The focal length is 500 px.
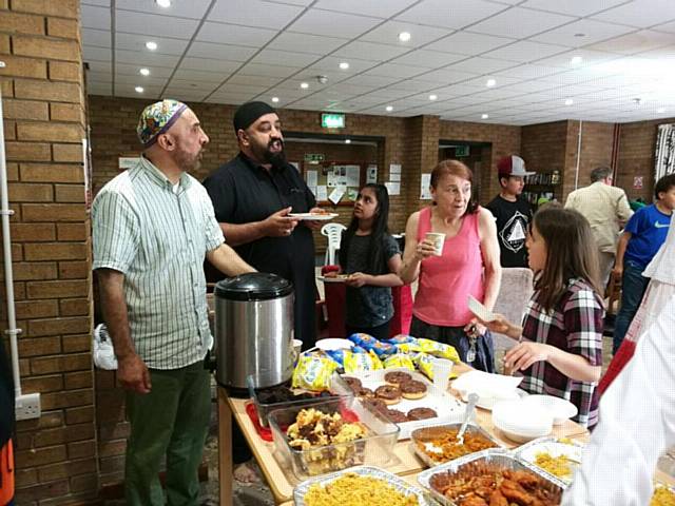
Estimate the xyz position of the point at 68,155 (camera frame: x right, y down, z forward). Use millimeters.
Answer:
(-1099, -398, 2039)

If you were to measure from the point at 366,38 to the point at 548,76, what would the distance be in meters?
2.82

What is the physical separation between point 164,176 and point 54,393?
108cm

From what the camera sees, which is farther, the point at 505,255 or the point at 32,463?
the point at 505,255

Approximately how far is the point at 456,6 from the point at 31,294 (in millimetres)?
3725

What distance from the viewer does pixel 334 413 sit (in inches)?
52.7

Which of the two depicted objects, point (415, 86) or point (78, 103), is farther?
point (415, 86)

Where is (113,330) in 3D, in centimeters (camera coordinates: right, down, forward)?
(-77, 27, 171)

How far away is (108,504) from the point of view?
2.33 meters

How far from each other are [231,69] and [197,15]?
2.01 metres

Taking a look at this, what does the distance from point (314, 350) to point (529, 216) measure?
2.87 meters

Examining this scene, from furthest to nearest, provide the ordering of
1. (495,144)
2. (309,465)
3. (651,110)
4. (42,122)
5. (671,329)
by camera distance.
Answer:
1. (495,144)
2. (651,110)
3. (42,122)
4. (309,465)
5. (671,329)

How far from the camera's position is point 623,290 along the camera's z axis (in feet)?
15.0

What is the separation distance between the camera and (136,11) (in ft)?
14.0

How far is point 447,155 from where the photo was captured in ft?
43.2

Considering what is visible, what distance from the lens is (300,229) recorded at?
2.43 meters

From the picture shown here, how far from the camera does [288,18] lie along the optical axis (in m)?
4.43

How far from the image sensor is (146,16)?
4398mm

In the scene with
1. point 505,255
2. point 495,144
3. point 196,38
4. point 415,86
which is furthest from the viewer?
point 495,144

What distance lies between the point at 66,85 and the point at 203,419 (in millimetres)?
1480

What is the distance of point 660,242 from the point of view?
4266mm

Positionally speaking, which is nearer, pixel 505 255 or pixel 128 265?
pixel 128 265

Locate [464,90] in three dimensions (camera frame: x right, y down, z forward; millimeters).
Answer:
(1885, -2417, 7414)
